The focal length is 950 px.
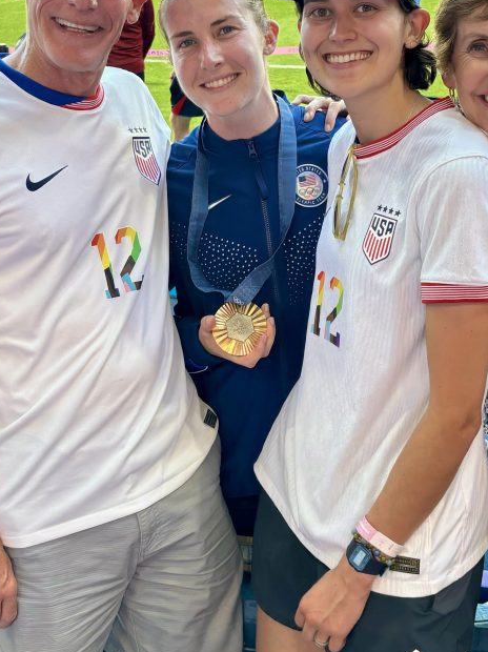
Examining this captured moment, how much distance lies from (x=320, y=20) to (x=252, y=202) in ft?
1.70

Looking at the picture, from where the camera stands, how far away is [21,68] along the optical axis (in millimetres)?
2280

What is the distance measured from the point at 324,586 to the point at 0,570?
71 centimetres

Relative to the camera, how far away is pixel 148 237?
2.27 metres

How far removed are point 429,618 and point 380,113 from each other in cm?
103

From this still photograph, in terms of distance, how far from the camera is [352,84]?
1.91m

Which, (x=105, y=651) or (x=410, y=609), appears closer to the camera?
(x=410, y=609)

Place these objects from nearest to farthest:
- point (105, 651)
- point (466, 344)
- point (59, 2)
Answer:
1. point (466, 344)
2. point (59, 2)
3. point (105, 651)

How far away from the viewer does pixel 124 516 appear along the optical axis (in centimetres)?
225

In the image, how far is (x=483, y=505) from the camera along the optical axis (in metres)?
1.99

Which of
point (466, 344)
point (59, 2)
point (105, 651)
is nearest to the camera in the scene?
point (466, 344)

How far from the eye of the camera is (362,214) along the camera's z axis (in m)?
1.96

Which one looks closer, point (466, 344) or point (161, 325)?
point (466, 344)

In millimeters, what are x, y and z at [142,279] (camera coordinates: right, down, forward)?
(-236, -112, 2254)

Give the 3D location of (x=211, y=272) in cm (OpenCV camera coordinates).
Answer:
(-8, -13, 234)

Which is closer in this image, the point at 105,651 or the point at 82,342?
the point at 82,342

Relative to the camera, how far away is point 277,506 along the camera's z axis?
7.24 feet

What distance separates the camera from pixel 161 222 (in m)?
2.36

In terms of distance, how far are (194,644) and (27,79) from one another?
1413mm

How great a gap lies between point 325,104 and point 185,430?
37.3 inches

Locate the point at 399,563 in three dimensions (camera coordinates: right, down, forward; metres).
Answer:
(0.31, 0.46, 1.91)

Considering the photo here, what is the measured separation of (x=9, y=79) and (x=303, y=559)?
4.15 ft

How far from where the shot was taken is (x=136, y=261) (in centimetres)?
224
